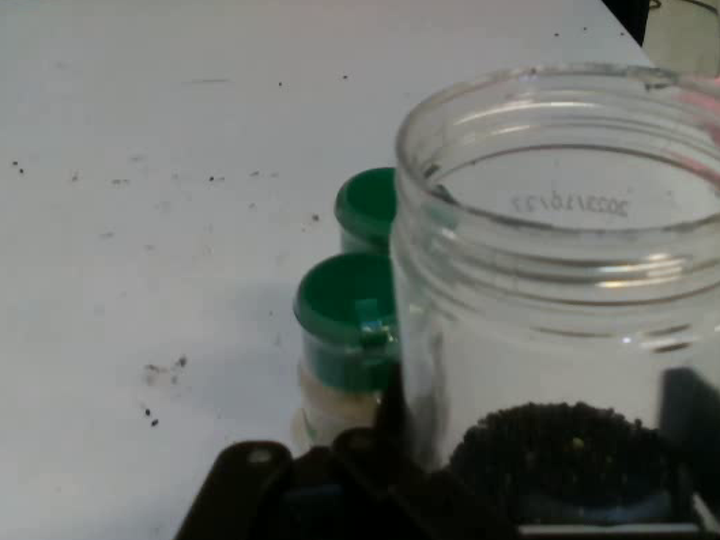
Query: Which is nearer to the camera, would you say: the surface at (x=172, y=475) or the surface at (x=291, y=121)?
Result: surface at (x=172, y=475)
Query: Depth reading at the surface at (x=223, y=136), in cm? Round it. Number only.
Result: 49
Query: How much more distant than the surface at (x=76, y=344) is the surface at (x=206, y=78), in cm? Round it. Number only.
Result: 19
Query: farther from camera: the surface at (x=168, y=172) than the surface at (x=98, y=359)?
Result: Yes
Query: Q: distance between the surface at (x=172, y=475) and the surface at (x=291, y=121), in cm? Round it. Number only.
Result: 26
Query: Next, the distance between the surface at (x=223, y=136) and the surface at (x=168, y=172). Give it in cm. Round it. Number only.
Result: 5
